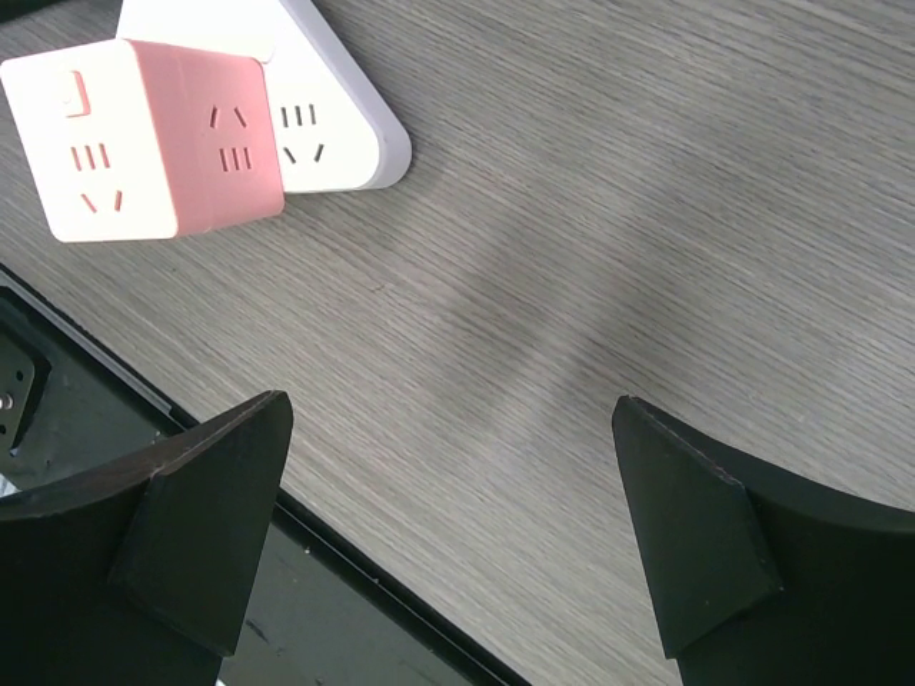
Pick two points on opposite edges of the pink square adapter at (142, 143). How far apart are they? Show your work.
Real size ≈ 5.7 cm
Edge pixels: (125, 40), (159, 237)
Apparent size = √((159 - 125)² + (237 - 40)²) = 200 px
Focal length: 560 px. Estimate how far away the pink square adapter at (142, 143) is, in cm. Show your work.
Distance = focal length × real size / apparent size = 560 × 5.7 / 200 = 16.0 cm
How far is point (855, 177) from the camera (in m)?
0.187
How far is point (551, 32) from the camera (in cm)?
21.3
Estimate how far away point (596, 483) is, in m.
0.229
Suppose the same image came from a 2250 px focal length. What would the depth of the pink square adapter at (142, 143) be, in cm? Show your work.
Distance = focal length × real size / apparent size = 2250 × 5.7 / 200 = 64.1 cm
